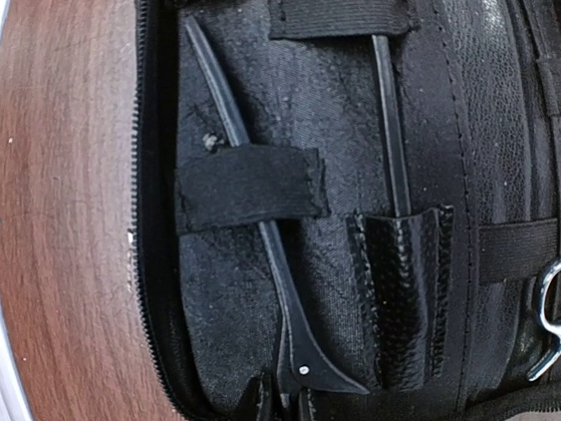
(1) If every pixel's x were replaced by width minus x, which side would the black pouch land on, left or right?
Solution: left
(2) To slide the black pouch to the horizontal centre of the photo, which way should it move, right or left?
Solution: left
